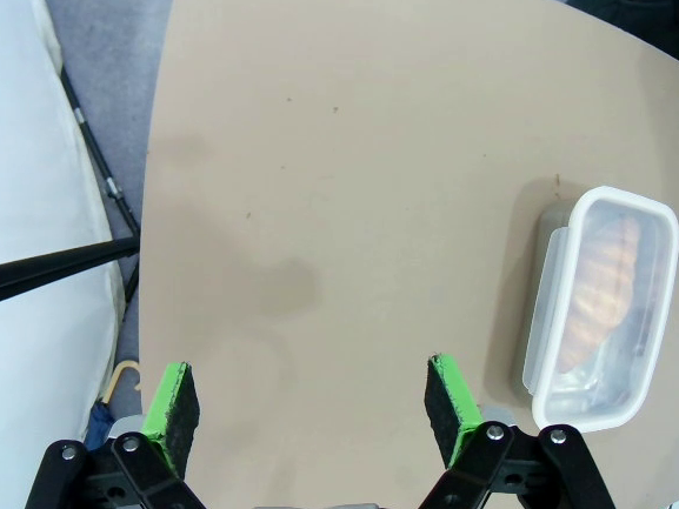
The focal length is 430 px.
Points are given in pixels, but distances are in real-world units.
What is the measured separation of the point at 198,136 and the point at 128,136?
100.6 cm

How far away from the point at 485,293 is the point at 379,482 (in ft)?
0.605

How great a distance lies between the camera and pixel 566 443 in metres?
0.087

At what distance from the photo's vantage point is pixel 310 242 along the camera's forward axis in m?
0.300

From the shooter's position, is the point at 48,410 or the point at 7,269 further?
the point at 48,410

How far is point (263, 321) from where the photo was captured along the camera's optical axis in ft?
0.990

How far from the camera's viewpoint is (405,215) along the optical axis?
30.7 cm

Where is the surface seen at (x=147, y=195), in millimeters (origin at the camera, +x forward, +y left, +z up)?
(280, 136, 42)

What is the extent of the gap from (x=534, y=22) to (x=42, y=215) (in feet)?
3.155

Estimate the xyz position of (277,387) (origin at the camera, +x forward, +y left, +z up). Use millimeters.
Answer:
(309, 47, -100)

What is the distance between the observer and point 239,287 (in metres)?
0.297

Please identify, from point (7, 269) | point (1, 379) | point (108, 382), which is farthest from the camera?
point (108, 382)

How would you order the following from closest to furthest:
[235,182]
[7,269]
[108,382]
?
[235,182] < [7,269] < [108,382]

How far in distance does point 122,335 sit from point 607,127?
1.217 meters

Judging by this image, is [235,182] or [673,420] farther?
[673,420]

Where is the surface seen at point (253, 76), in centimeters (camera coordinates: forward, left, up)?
(28.1, 6.1, 12.6)

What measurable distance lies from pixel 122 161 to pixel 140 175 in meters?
0.074

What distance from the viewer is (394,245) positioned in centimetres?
30.8

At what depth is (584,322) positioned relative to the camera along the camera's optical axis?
31.6cm

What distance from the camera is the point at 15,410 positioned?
2.086ft

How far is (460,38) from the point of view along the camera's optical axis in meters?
0.297

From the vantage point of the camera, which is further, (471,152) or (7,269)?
(7,269)

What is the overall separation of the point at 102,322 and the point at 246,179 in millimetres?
914
